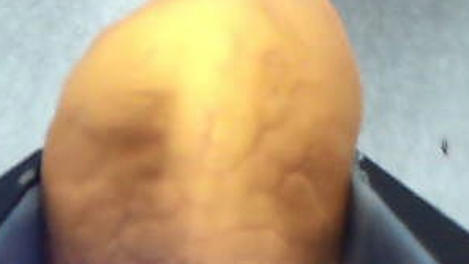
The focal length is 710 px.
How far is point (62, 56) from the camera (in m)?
0.308
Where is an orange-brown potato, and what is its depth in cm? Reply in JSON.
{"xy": [202, 136], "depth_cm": 9.7}
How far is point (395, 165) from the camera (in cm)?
28.5
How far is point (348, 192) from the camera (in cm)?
11.8
